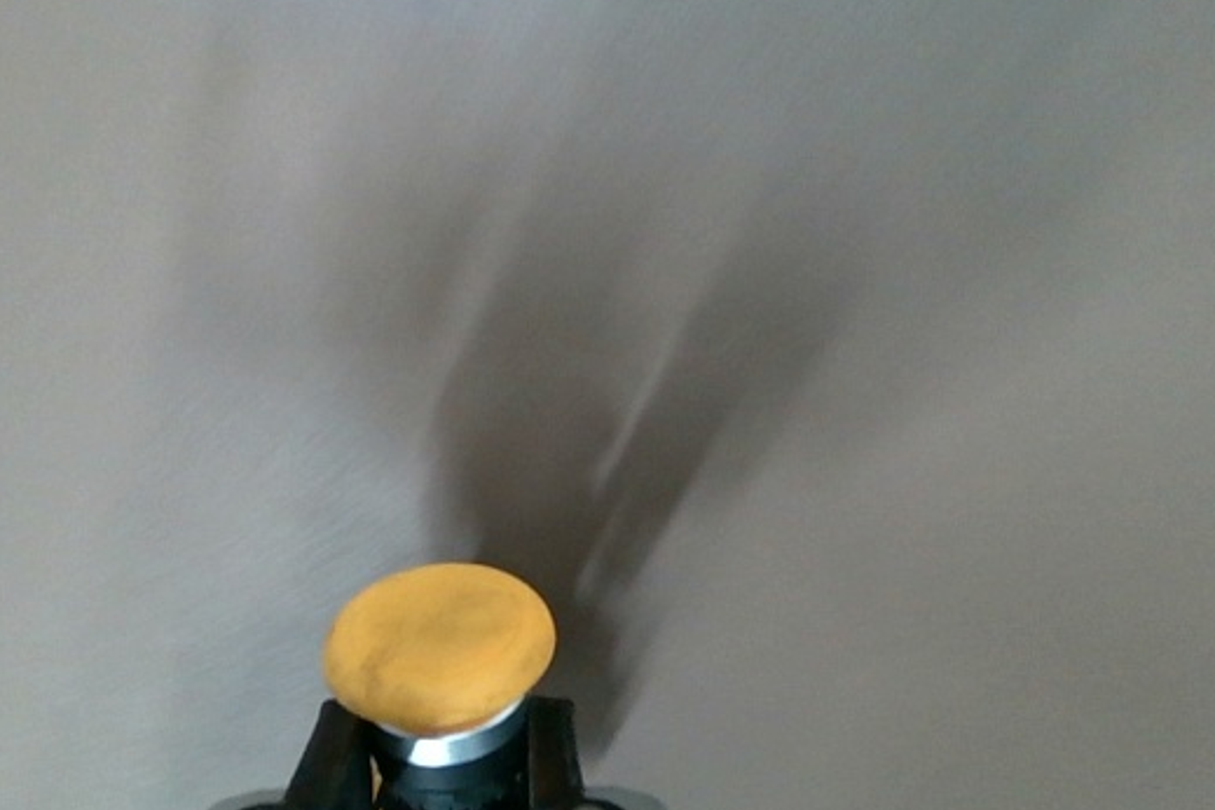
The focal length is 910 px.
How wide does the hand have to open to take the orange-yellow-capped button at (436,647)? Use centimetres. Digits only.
3.7

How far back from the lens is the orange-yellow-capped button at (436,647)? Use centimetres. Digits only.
14.7

